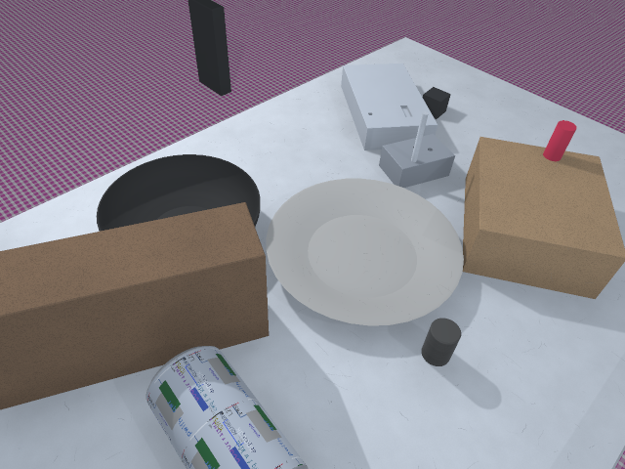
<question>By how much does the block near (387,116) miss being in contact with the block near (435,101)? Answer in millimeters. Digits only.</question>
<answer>8</answer>
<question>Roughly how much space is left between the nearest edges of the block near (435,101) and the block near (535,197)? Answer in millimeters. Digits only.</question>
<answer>133</answer>
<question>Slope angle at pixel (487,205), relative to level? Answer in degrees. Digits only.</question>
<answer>0</answer>
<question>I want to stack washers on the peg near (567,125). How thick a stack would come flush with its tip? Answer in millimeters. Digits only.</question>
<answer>41</answer>
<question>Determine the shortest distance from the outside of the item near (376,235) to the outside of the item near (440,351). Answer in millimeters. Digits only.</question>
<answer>16</answer>
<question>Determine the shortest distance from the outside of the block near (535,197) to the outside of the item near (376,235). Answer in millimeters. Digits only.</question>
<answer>4</answer>
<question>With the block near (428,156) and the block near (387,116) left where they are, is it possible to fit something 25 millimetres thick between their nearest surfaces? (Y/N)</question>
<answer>N.</answer>
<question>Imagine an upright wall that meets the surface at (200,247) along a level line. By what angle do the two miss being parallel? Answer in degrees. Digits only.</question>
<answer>90</answer>
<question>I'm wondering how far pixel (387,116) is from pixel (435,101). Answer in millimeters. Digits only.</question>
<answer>96</answer>
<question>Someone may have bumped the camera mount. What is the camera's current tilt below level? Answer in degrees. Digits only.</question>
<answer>47</answer>
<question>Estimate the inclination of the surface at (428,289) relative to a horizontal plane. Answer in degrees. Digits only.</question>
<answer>25</answer>
